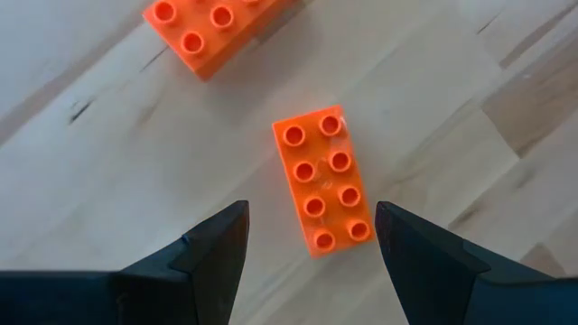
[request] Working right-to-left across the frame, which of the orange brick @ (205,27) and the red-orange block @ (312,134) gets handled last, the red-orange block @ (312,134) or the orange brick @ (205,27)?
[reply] the orange brick
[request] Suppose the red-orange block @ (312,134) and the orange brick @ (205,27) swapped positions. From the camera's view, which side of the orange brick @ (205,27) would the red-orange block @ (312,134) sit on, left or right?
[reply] left
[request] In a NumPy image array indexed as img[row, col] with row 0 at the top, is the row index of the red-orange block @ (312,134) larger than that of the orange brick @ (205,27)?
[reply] yes
